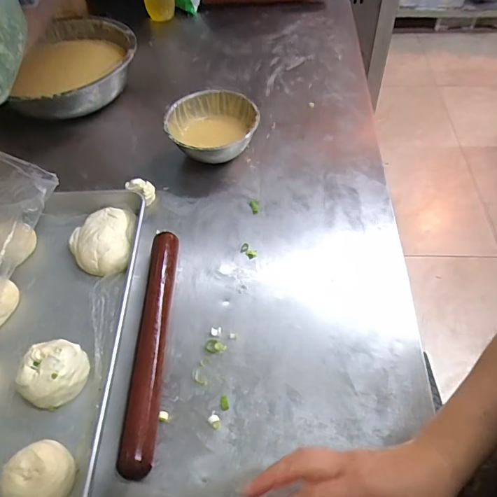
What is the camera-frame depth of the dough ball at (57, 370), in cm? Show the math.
Edge pixels: (16, 374), (89, 374)
Actual size parallel to the image plane ~ 8.9 cm
Apparent size = 89 - 16 = 73 px
Focal length ~ 410 px
Depth = focal length * actual size / apparent size = 410 * 8.9 / 73 = 50.0 cm
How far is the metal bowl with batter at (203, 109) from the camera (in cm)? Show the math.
Edge pixels: (163, 122), (259, 122)
Actual size parallel to the image plane ~ 17.5 cm
Apparent size = 259 - 163 = 96 px
Depth = focal length * actual size / apparent size = 410 * 17.5 / 96 = 74.7 cm
